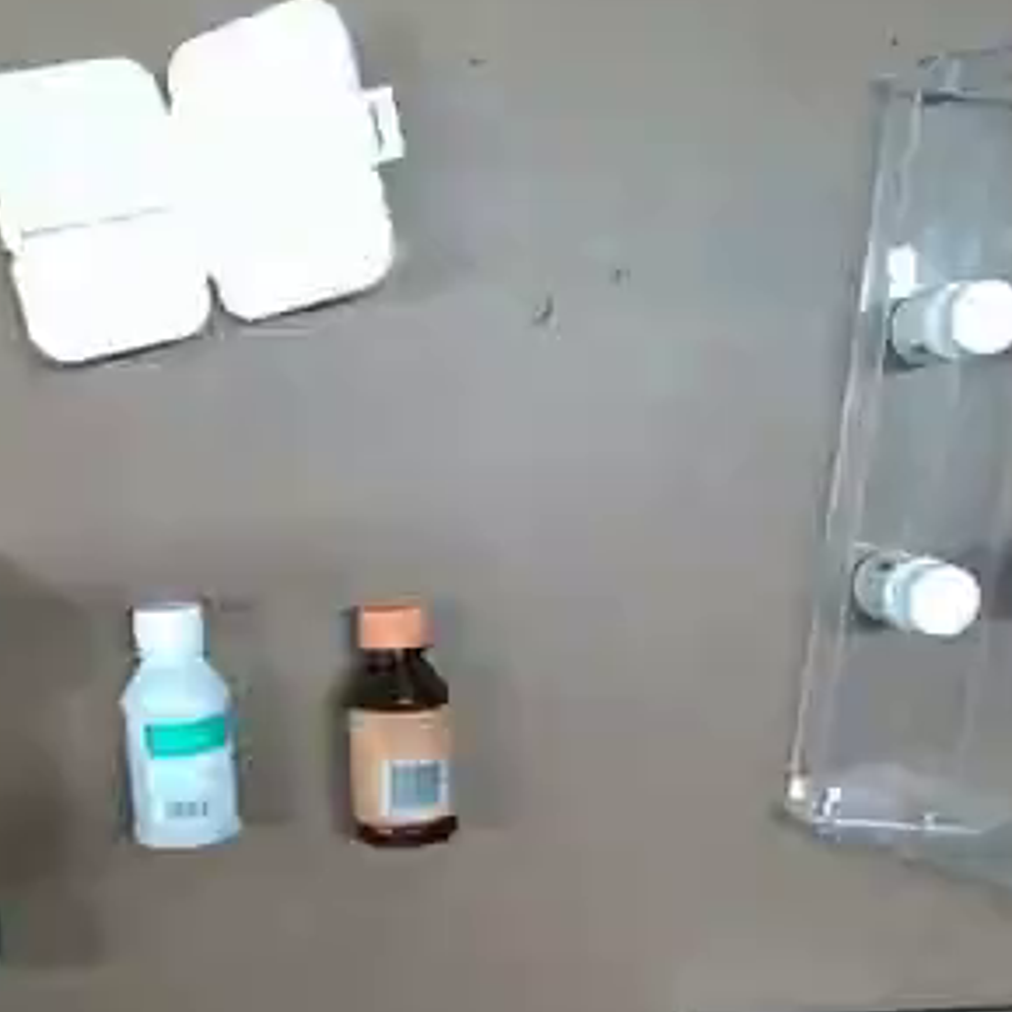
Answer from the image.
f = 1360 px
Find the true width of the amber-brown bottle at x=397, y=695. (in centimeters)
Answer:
4.2 centimeters.
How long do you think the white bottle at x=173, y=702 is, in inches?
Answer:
3.9 inches.
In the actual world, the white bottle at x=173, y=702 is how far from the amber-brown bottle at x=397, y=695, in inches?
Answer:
3.6 inches.
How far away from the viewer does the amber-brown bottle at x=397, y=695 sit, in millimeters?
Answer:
554 millimeters.
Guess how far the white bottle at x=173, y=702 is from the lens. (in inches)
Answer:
21.8 inches.
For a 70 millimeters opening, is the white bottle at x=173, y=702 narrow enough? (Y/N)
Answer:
Y.
